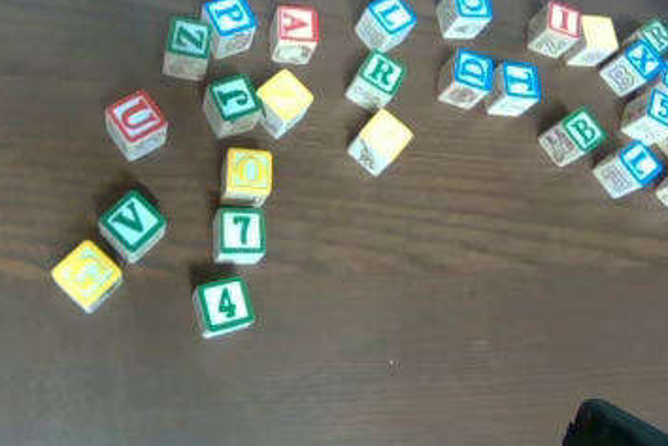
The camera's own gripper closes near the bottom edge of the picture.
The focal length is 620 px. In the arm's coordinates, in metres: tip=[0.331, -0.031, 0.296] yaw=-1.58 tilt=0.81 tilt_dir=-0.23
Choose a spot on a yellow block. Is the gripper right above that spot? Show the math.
Yellow block: at (248, 161)
Spot straight below the gripper: (155, 427)
Offset right in the picture ≈ 0.047 m
Offset up in the picture ≈ 0.167 m
Picture right, in the arm's axes = (cos(yaw), sin(yaw)) = (cos(-1.58), sin(-1.58)) = (-0.009, -1.000)
Picture up, in the arm's axes = (-sin(yaw), cos(yaw)) = (1.000, -0.009)
Move = offset right × picture right + offset up × picture up = 0.047 × (-0.009, -1.000) + 0.167 × (1.000, -0.009) = (0.167, -0.049) m
Goal = tip + move = (0.331, -0.031) + (0.167, -0.049) = (0.498, -0.080) m
Length of the move = √(0.167² + (-0.049)²) = 0.174 m
Lined up (within 0.02 m)? 0.174 ≥ 0.02, so no
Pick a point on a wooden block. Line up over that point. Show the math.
Wooden block: at (87, 274)
Spot straight below the gripper: (155, 427)
Offset right in the picture ≈ -0.047 m
Offset up in the picture ≈ 0.086 m
Picture right, in the arm's axes = (cos(yaw), sin(yaw)) = (cos(-1.58), sin(-1.58)) = (-0.009, -1.000)
Picture up, in the arm's axes = (-sin(yaw), cos(yaw)) = (1.000, -0.009)
Move = offset right × picture right + offset up × picture up = -0.047 × (-0.009, -1.000) + 0.086 × (1.000, -0.009) = (0.086, 0.046) m
Goal = tip + move = (0.331, -0.031) + (0.086, 0.046) = (0.417, 0.015) m
Length of the move = √(0.086² + 0.046²) = 0.098 m
Lined up before the move (within 0.02 m)? 0.098 ≥ 0.02, so no
